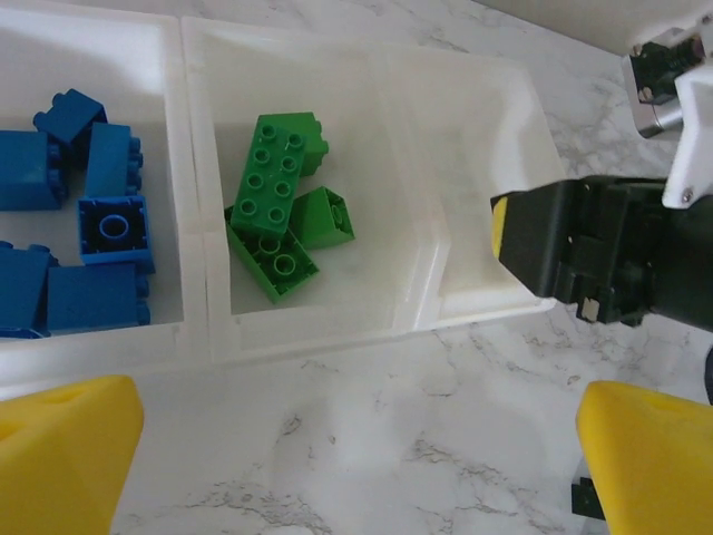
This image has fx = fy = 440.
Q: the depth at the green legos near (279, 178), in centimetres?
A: 25.4 centimetres.
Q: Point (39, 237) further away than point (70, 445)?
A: Yes.
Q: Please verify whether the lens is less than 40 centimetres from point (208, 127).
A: Yes.
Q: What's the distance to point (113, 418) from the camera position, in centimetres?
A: 8.5 centimetres.
